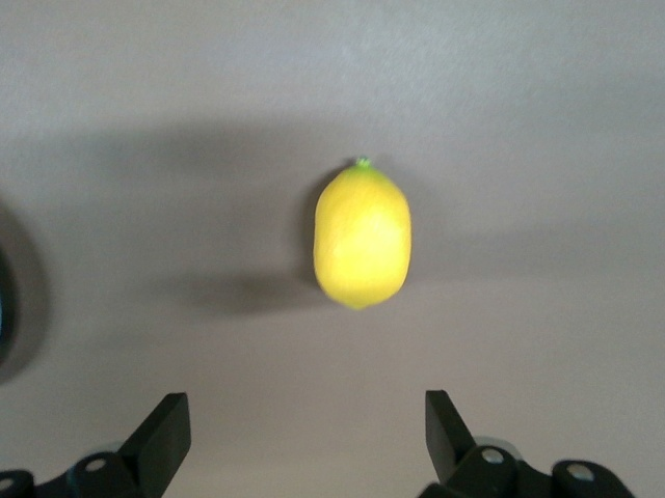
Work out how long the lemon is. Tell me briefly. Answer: close to 9.5 cm
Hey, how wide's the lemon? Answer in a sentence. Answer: It measures about 5.8 cm.
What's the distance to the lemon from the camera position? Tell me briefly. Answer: Roughly 22.4 cm.
